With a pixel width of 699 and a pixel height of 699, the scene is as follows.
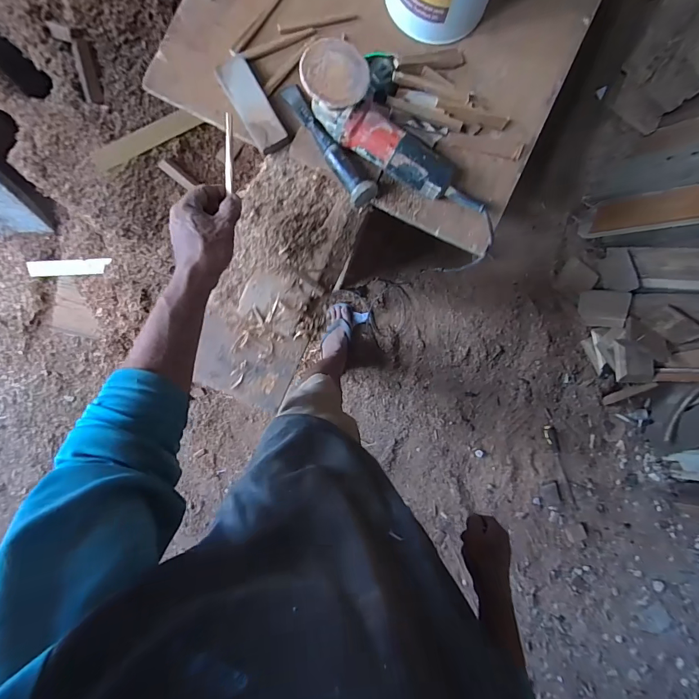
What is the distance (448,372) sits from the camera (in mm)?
1363

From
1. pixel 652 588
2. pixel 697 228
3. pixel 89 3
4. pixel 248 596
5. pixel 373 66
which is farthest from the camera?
pixel 652 588

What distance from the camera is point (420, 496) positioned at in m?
1.379

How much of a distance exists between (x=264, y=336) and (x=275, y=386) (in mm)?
89

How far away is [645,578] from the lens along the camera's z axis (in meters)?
1.497

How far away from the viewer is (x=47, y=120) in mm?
873

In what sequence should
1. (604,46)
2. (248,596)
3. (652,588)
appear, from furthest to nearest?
(652,588) → (604,46) → (248,596)

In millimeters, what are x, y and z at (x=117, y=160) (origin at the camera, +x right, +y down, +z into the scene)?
(-579, -473, 934)

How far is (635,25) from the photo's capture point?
52.56 inches

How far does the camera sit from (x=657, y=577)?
59.10 inches

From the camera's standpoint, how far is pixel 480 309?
136.0cm

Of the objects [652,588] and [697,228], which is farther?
[652,588]

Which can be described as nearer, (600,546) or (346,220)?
(346,220)

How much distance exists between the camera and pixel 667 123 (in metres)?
1.286

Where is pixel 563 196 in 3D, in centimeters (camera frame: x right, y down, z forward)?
(76.4, -54.7, 133.4)

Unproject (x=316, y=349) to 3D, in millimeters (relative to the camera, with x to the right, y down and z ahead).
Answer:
(-116, 1, 1293)

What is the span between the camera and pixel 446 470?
4.504 feet

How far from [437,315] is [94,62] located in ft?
3.848

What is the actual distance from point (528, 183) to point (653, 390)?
2.895 feet

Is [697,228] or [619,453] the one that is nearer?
[697,228]

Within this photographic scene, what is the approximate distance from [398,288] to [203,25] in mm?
881

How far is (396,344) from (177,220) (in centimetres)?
98.4

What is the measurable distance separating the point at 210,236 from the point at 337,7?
51.9 centimetres
